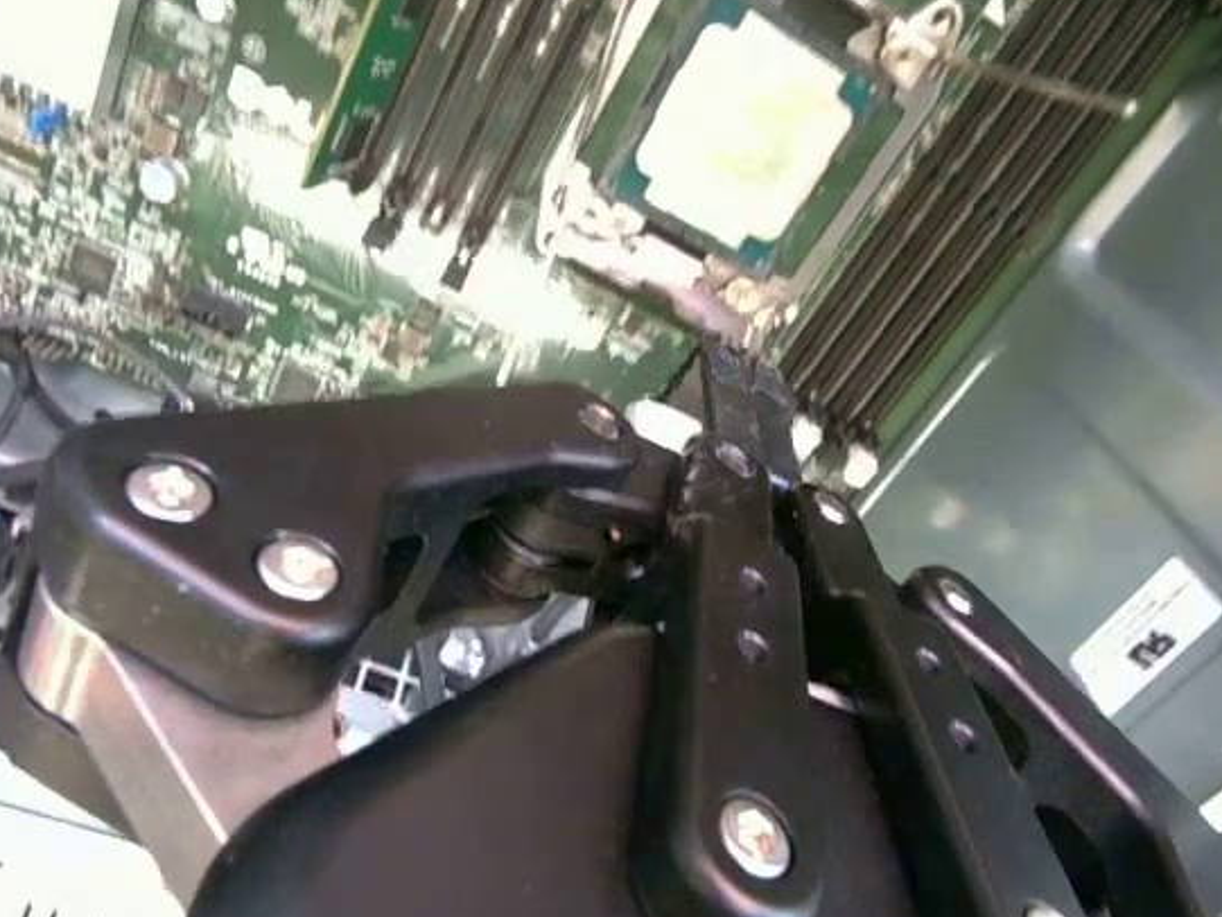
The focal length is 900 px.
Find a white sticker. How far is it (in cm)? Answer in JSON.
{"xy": [1175, 608], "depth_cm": 16.7}
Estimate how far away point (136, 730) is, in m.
0.064
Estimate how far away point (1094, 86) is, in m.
0.221
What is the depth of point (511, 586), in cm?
10.8
